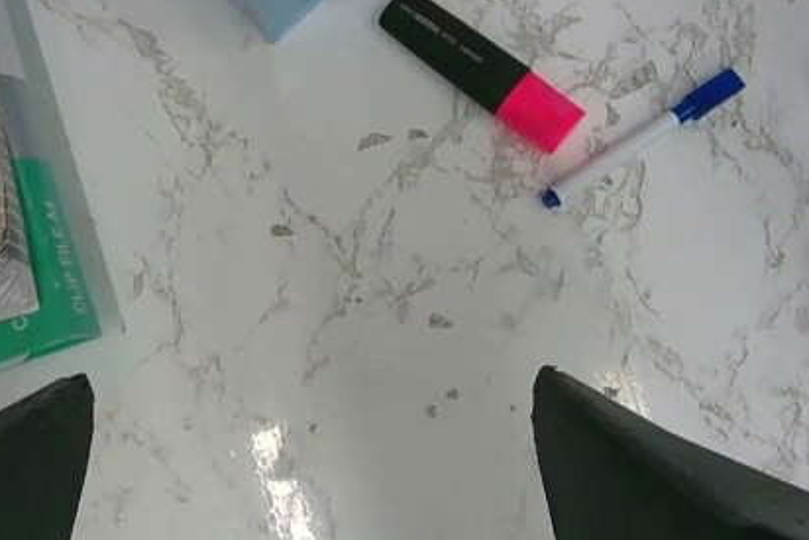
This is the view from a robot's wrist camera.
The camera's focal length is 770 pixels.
If someone looks at this photo as it is, which side, right or left, should they search for the pink cap near (535, 110)?
Right.
If you push the pink cap near (535, 110) sideways from its right side, as seen from the camera, does it move toward the gripper or away from the gripper?
Toward the gripper.
